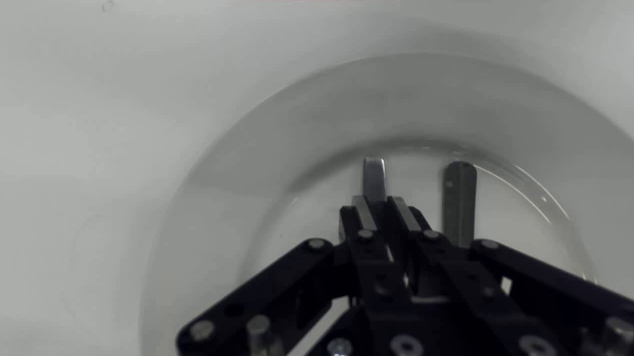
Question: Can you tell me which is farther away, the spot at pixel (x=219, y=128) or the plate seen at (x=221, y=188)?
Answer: I think the spot at pixel (x=219, y=128).

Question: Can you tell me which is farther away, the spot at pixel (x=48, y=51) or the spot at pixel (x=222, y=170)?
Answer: I think the spot at pixel (x=48, y=51).

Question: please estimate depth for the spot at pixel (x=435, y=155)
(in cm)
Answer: 18 cm from the camera.

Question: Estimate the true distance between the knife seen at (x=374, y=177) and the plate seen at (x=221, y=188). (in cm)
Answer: Around 8 cm.

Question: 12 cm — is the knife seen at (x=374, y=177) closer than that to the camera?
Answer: No

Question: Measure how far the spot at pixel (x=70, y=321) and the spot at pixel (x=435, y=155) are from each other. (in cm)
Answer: About 21 cm.

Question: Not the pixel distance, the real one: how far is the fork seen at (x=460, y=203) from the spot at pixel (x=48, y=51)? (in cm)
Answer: Estimated: 24 cm.

